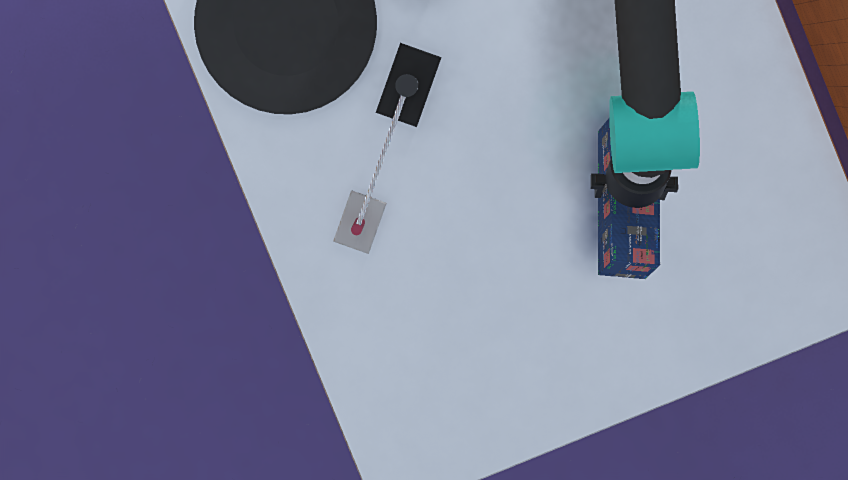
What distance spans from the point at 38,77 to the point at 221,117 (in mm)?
772

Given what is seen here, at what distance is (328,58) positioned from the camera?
391.6cm

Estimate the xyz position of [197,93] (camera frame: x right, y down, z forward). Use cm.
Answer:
(-38.8, -25.1, 460.2)

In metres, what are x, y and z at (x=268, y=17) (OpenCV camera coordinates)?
(-0.227, -0.324, 3.913)

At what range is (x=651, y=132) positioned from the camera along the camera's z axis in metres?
3.473

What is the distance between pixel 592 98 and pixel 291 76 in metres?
0.441

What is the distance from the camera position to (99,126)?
460.5 centimetres

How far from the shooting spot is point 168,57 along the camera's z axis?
459.8 centimetres

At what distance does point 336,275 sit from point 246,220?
70.3 centimetres

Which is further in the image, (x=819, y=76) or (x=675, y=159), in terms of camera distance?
(x=819, y=76)

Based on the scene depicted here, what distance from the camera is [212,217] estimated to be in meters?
4.614

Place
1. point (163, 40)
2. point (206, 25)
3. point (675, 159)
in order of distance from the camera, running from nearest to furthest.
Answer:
point (675, 159)
point (206, 25)
point (163, 40)

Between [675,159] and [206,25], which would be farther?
[206,25]

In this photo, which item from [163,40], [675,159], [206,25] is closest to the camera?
[675,159]

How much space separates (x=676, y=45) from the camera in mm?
3464

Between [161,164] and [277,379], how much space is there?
42.0 cm

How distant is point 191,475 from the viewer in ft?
15.226

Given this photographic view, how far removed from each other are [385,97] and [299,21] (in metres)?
0.167

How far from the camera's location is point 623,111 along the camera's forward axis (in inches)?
137.03

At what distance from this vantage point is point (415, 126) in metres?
3.913

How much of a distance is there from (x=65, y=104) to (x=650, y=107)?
1.452 meters

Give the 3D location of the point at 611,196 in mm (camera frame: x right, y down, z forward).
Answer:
(260, -60, 3726)
